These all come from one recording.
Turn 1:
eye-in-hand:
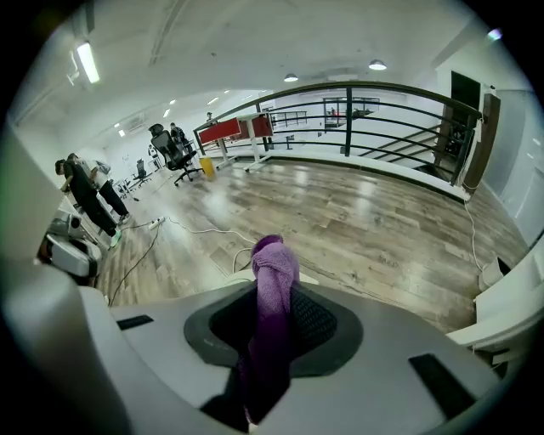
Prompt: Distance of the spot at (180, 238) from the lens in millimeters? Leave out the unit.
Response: 963

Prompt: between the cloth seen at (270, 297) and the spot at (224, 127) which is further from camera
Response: spot at (224, 127)

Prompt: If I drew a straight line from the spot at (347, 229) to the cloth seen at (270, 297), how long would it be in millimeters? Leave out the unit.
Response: 799

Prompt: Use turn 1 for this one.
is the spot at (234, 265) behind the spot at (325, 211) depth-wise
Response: no

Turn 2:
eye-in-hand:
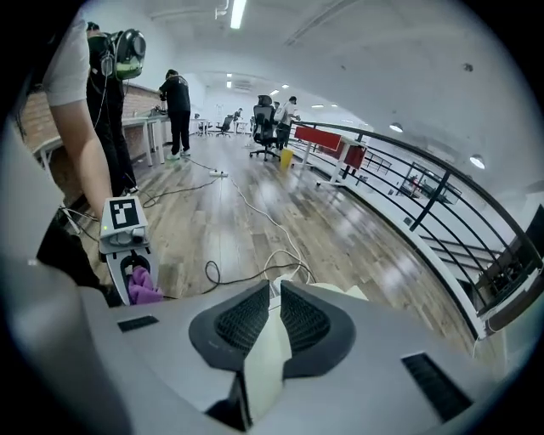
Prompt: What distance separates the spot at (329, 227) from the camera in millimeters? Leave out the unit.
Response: 1043

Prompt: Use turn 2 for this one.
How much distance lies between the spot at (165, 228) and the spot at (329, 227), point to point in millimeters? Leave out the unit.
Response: 1245

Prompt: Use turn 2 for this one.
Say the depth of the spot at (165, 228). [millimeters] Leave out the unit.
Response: 711

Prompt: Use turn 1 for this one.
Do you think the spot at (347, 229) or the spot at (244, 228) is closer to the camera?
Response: spot at (347, 229)

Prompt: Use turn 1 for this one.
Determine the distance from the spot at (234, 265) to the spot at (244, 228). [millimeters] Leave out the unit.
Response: 290

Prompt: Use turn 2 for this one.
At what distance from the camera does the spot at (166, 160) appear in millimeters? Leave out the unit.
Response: 1784

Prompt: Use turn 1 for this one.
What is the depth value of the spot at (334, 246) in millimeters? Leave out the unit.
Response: 672

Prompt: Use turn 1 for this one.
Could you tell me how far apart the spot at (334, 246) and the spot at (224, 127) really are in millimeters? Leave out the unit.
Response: 1859

